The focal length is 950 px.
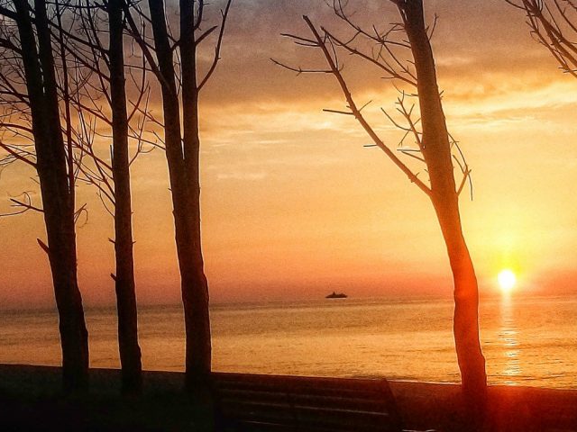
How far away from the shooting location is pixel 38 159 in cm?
1655

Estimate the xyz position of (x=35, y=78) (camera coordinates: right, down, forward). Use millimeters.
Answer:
(-4318, -2348, 16160)

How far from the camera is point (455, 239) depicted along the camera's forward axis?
10613 millimetres

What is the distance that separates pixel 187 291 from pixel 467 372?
5.42 m

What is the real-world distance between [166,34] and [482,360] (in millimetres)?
7519

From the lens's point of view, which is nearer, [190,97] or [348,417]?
[348,417]

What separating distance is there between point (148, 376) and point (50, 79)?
243 inches

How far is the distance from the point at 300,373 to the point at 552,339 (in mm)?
30210

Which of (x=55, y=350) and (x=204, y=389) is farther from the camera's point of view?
(x=55, y=350)

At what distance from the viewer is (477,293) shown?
10.9m

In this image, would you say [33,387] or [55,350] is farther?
[55,350]

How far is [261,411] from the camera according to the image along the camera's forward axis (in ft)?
32.6

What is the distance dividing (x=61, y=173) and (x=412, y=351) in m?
45.2

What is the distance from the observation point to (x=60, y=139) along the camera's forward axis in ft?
55.0

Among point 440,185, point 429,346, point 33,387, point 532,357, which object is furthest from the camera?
point 429,346

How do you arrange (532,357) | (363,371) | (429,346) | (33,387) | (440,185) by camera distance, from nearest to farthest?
(440,185), (33,387), (363,371), (532,357), (429,346)

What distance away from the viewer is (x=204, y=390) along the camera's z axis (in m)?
14.8

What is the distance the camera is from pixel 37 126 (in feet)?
53.4

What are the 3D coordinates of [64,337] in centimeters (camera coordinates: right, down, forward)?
(-398, 217, 1682)

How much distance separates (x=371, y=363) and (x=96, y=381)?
31000 mm

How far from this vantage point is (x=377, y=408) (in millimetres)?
8511

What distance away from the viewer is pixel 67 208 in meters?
16.7

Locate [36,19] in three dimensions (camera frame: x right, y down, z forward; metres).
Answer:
(-4.24, -3.32, 15.93)
